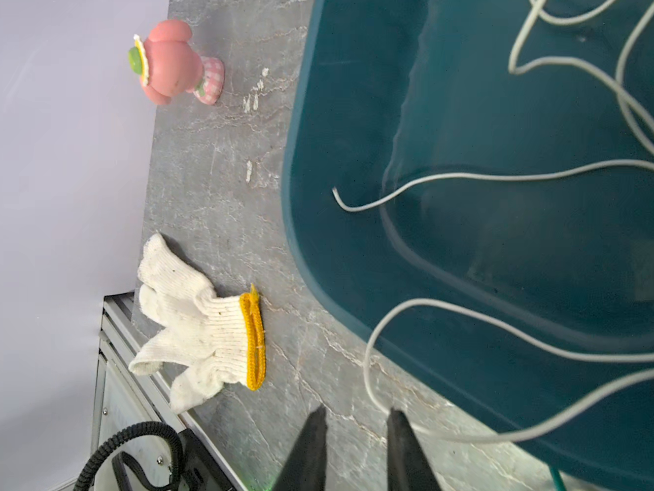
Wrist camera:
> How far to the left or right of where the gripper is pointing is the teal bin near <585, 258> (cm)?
9.3 cm to the right
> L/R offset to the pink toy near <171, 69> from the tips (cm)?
13.0 cm to the left
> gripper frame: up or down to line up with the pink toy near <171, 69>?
up
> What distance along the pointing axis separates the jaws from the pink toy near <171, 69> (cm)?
20.5 cm
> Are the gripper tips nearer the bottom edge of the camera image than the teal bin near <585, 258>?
yes
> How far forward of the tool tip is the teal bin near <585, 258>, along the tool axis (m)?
0.052 m
